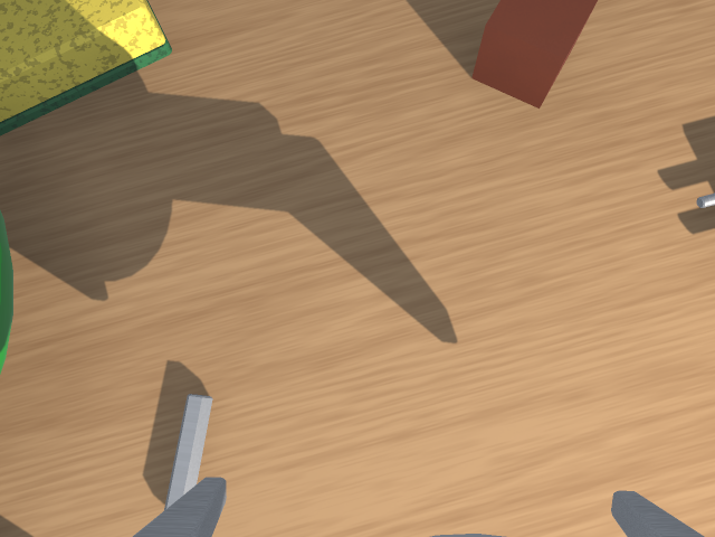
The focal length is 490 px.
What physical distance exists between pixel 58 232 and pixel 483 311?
179mm

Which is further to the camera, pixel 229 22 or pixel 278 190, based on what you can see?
pixel 229 22

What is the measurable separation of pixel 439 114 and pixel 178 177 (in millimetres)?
116

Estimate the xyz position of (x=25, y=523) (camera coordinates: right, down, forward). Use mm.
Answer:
(-122, 93, 181)

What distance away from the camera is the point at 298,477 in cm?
17.9

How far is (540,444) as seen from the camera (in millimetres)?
177

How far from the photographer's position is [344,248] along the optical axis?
200 millimetres

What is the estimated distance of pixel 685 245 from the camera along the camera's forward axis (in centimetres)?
19.2

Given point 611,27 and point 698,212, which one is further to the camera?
point 611,27

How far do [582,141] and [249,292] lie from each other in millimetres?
151

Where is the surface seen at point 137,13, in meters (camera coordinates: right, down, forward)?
(-0.091, -0.105, 0.204)

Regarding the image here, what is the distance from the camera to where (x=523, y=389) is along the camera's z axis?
0.18 m

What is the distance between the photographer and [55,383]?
0.19 metres

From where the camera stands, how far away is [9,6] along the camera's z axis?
8.16 inches

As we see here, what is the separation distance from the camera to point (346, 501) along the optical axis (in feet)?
0.58

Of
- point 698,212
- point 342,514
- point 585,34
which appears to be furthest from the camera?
point 585,34

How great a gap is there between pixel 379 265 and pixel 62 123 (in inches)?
6.24
